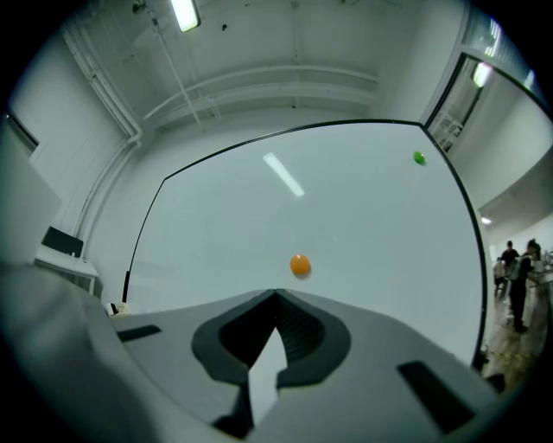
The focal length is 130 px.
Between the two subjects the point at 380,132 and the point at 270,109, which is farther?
the point at 270,109

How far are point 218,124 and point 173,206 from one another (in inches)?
71.36

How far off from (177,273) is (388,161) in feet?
1.85

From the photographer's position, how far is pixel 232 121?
1.52m

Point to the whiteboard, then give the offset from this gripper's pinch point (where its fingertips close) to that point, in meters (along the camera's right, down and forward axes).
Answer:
(362,208), offset (0.149, -0.077, 0.090)

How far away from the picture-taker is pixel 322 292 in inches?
6.67

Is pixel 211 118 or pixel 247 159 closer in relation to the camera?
pixel 247 159

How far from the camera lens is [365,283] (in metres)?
0.15

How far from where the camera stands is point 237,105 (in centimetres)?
160.8

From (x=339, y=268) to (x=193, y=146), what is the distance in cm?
199.7

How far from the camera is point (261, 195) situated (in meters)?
0.28

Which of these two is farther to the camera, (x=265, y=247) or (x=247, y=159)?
(x=247, y=159)

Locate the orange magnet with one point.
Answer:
[301,266]

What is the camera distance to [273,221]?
245 mm

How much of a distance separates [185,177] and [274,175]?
45.2 centimetres

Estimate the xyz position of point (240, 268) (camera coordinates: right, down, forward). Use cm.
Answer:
(-6.9, 8.6, 22.9)

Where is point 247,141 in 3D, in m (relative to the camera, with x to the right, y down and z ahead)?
(-0.106, -0.282, 0.409)

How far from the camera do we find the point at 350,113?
1.50m

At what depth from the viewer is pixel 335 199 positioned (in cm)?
22.0
